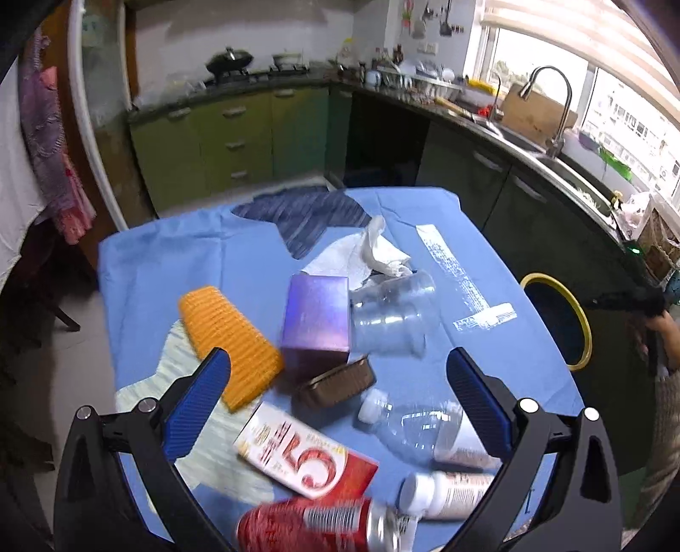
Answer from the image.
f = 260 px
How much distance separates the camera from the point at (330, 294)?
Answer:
22.2 cm
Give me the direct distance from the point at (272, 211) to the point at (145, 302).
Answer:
23.8 cm
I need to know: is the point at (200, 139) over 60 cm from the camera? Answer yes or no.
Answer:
yes
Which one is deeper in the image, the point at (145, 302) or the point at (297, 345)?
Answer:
the point at (145, 302)
